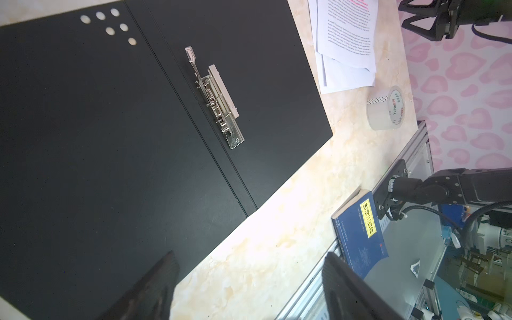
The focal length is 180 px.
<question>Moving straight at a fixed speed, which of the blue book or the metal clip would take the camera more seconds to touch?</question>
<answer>The blue book.</answer>
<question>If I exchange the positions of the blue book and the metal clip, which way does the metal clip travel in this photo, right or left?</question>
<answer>Right.</answer>
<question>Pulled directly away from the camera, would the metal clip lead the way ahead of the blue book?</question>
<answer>No.</answer>
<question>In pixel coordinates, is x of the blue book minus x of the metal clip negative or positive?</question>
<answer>Positive.</answer>
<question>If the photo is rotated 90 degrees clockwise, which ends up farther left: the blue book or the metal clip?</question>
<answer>The blue book.</answer>
